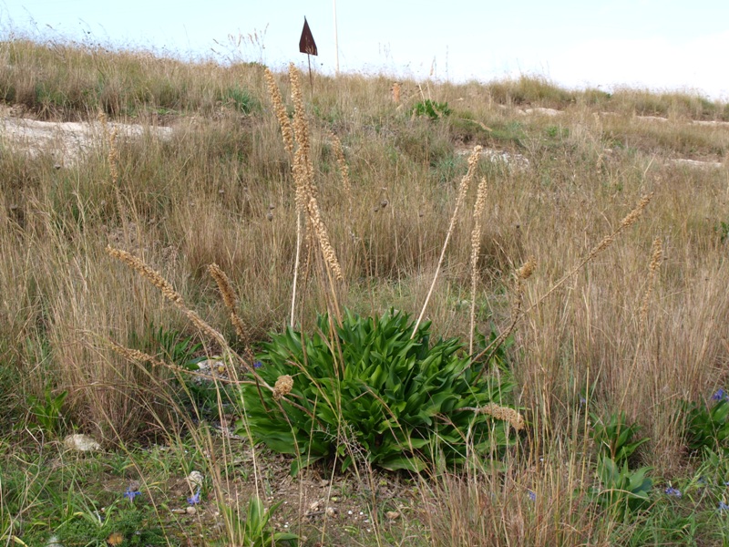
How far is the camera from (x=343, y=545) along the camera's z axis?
2.14 meters

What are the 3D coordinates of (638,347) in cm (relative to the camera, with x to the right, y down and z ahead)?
(96, 26, 227)

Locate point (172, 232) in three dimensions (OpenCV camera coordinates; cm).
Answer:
(-146, -31, 493)

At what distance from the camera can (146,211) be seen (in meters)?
5.33

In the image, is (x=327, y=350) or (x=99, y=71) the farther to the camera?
(x=99, y=71)

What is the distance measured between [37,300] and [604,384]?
290cm

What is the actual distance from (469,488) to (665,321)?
1.83m

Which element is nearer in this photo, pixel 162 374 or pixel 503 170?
pixel 162 374

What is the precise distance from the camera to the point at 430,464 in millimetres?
2543

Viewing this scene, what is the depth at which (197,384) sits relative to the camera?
10.3ft

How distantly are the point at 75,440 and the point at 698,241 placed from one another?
13.8 ft

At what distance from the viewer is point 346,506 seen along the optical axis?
2402mm

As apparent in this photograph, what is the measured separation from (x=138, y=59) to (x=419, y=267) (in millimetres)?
7663

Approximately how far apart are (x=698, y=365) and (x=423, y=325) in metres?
1.24

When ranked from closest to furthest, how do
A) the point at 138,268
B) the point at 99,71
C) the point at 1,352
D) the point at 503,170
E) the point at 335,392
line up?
the point at 138,268 → the point at 335,392 → the point at 1,352 → the point at 503,170 → the point at 99,71

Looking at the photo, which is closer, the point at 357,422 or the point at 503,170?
the point at 357,422

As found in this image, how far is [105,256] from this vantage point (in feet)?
11.1

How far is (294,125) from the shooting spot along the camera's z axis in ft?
6.82

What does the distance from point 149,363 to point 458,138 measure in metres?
7.06

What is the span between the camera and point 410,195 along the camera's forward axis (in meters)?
5.34

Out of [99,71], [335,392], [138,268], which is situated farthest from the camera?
[99,71]

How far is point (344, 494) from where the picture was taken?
246 centimetres

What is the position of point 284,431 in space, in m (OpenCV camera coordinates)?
(-0.32, 0.64, 2.61)
